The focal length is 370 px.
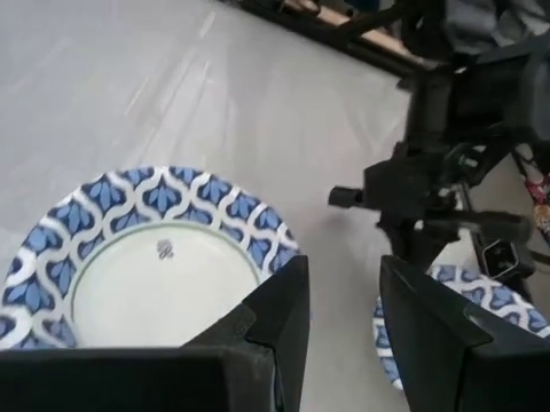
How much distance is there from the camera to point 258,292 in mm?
82

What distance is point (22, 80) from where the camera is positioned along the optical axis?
39.4 centimetres

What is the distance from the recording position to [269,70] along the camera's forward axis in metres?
0.578

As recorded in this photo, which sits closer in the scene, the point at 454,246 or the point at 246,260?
the point at 246,260

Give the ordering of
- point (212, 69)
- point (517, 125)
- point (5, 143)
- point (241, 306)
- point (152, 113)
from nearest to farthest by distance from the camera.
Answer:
point (241, 306) → point (517, 125) → point (5, 143) → point (152, 113) → point (212, 69)

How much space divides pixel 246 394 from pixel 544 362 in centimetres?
3.4

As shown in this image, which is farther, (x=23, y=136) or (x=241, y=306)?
(x=23, y=136)

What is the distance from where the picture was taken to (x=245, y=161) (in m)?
0.422

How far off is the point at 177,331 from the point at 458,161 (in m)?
0.250

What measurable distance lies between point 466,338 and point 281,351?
31 millimetres

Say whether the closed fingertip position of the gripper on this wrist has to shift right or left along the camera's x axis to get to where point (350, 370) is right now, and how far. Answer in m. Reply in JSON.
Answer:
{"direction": "right", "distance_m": 0.039}

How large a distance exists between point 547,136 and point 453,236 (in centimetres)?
10.9

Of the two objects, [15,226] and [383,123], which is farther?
[383,123]

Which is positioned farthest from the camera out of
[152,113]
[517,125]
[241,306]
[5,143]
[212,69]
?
[212,69]

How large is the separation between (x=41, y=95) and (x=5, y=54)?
7.0cm

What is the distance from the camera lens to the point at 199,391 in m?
0.037

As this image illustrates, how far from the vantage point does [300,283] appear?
0.086 meters

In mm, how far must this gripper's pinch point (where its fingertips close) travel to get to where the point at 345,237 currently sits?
289

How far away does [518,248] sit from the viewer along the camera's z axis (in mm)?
388

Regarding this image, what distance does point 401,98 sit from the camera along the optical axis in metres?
0.679

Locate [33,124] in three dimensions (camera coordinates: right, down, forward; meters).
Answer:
(-0.220, -0.075, 0.362)

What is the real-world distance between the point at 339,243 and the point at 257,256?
0.412 feet

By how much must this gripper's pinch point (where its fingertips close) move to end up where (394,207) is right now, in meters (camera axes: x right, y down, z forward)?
(0.077, -0.019, 0.186)

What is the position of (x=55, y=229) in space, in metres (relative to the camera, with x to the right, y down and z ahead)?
(-0.141, 0.015, 0.252)

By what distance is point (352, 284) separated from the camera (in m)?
0.351

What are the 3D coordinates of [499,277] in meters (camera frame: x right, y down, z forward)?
(0.253, 0.081, 0.394)

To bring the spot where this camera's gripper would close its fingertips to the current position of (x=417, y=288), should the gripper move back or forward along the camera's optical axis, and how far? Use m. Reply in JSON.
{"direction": "back", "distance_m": 0.029}
